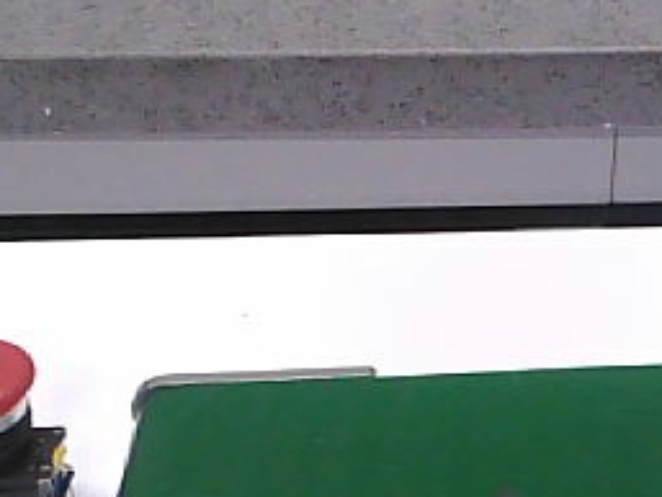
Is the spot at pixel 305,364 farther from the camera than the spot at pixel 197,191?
no
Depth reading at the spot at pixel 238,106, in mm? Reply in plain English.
582 millimeters or so.
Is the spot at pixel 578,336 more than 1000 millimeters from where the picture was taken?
no
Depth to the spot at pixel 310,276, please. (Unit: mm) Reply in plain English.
It's roughly 587 millimeters from the lens.
